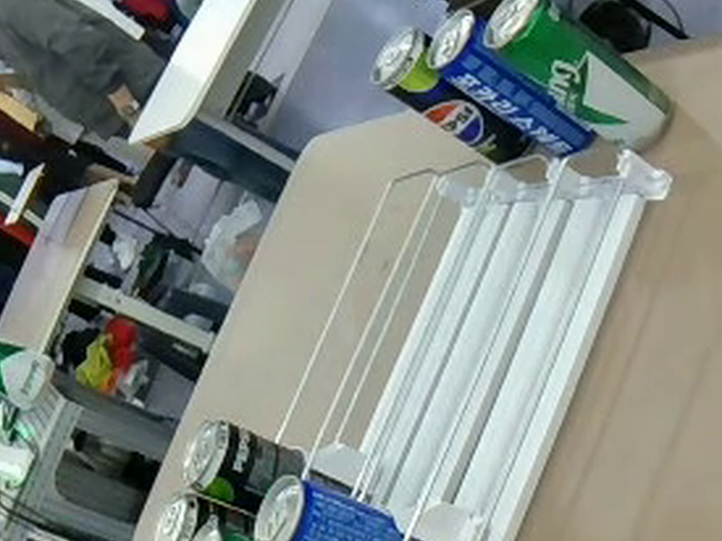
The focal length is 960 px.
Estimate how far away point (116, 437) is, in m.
2.799
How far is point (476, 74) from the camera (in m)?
0.648
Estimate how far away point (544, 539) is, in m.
0.566
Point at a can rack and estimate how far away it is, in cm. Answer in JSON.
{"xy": [466, 361], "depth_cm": 70.0}
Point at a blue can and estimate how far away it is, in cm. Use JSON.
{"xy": [466, 64], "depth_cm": 64.1}
